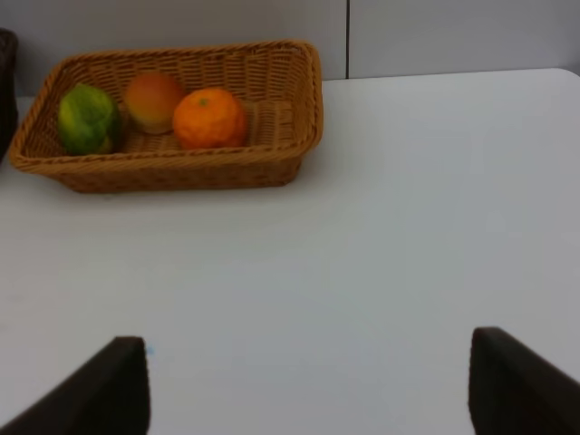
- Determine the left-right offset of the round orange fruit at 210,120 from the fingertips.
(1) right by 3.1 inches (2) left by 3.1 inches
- 2
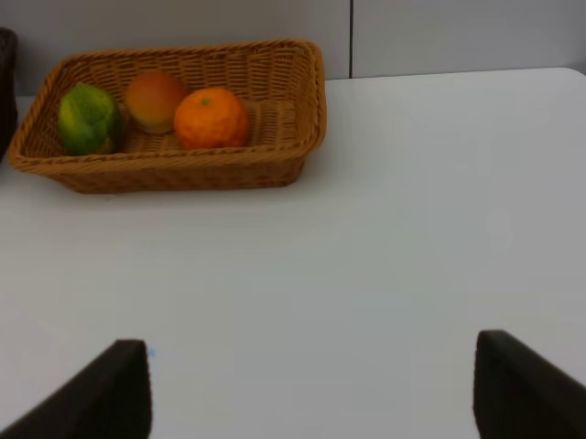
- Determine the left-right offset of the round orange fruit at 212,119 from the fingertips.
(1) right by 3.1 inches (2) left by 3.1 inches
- 2
